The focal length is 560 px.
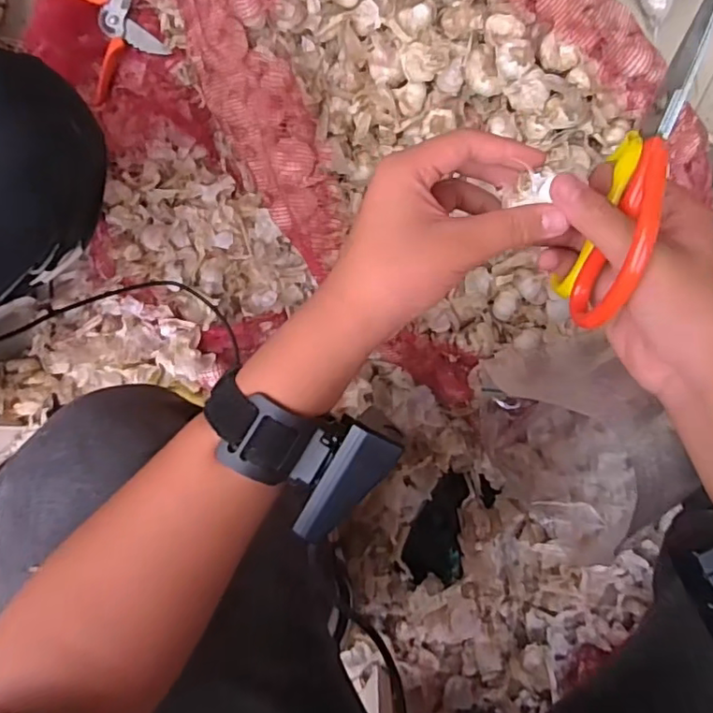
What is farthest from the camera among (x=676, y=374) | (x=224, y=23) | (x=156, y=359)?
(x=156, y=359)

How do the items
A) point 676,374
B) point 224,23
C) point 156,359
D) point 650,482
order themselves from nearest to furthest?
point 676,374, point 650,482, point 224,23, point 156,359

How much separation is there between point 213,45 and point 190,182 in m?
0.193

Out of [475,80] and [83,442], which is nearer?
[83,442]

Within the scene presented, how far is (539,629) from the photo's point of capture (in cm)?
76.0

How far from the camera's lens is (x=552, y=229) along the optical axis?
279 millimetres

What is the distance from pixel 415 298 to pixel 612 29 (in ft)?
1.839

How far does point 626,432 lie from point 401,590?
0.459 m

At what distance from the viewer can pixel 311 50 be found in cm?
67.3

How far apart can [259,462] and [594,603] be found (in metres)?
0.650

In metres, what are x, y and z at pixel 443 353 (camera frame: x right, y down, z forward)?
(0.103, -0.008, 0.654)

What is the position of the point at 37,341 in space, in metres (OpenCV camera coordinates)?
(-0.418, -0.027, 0.794)

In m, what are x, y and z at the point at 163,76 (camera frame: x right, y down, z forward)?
(-0.275, -0.404, 0.779)

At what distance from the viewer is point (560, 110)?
0.603 m

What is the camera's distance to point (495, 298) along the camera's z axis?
0.655m

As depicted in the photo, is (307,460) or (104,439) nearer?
(307,460)

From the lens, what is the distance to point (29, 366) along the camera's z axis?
80.5 centimetres

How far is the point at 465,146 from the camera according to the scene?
28.0 cm

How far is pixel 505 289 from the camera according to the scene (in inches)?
25.30

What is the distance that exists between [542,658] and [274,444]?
64.1cm

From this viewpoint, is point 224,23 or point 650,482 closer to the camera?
point 650,482

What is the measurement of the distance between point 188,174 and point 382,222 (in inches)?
22.25

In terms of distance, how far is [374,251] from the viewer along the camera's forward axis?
277mm
